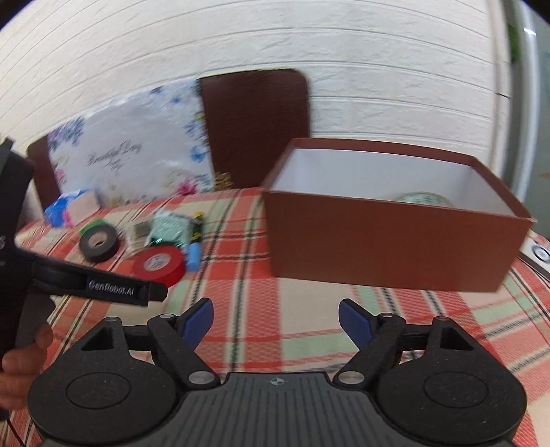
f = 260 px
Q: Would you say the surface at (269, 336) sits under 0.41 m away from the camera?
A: yes
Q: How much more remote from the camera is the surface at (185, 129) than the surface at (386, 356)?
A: 0.387 m
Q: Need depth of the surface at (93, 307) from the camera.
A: 0.247 m
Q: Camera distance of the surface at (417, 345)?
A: 0.080 m
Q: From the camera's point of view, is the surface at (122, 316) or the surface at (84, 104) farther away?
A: the surface at (84, 104)
